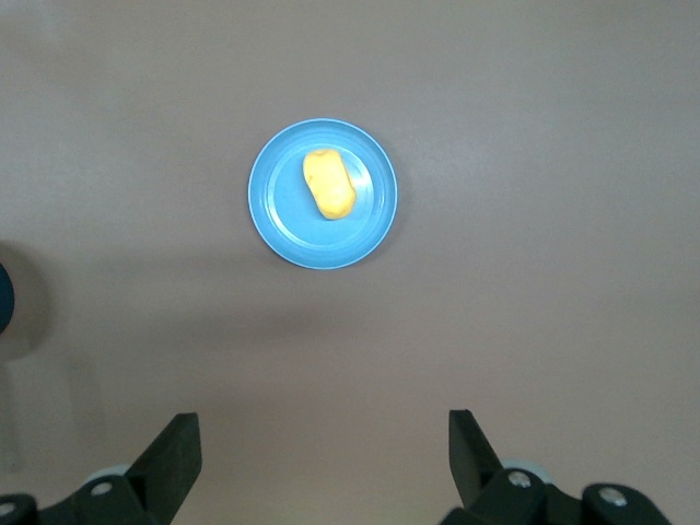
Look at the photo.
Tell me how far into the scene the point at (119,184) sits, measured from the camera. Report lengths in cm. No need to be exact.

58 cm

Can you see the potato?

Yes

Locate a plate and estimate the distance from the camera (cm).

(366,234), 57 cm

